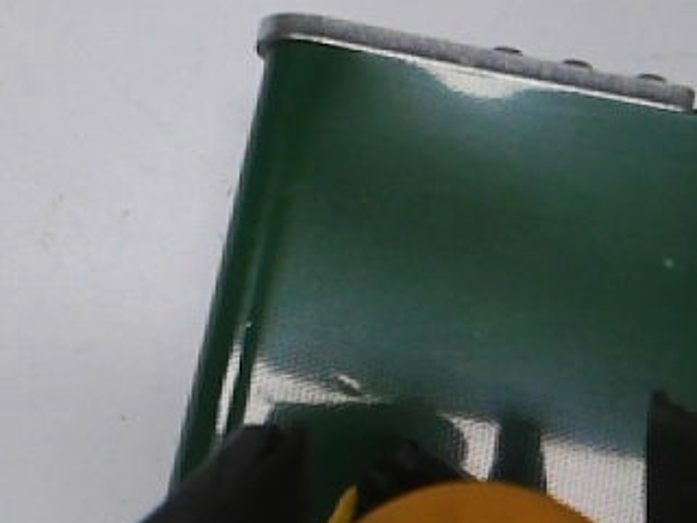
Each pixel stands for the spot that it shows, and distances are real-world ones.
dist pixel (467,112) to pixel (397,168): 17 mm
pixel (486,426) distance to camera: 184 mm
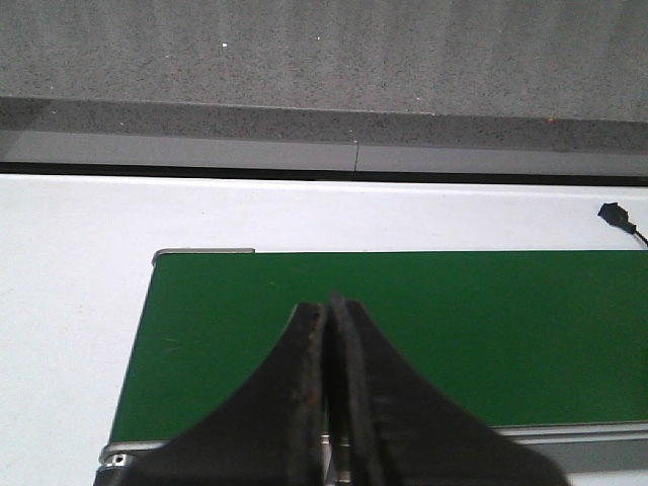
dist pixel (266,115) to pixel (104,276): 226 mm
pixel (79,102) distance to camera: 513 mm
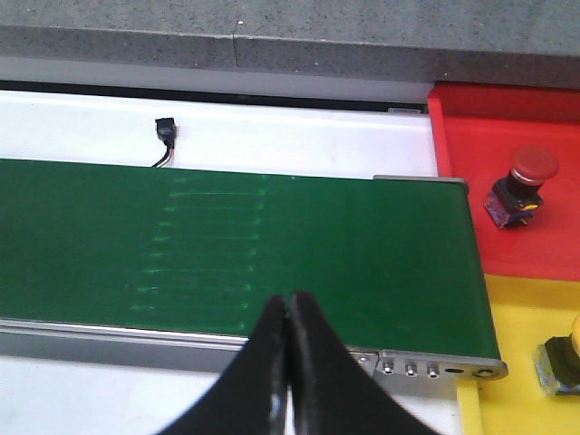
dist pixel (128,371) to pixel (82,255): 98 mm
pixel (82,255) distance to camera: 339 mm
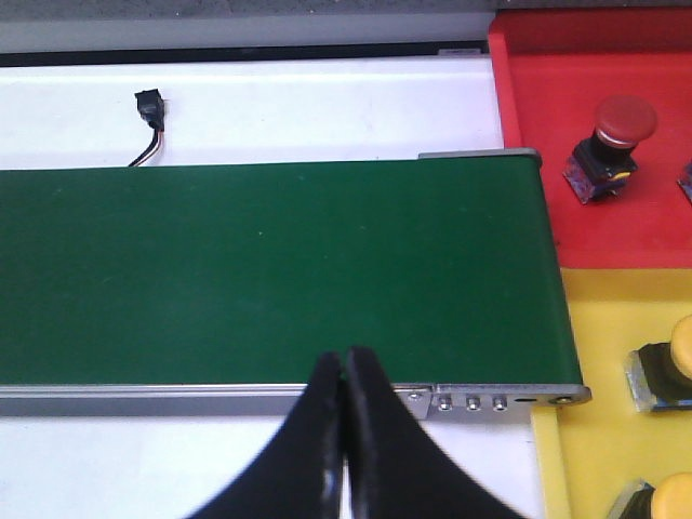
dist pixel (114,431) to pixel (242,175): 185 mm
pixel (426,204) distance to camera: 332 mm
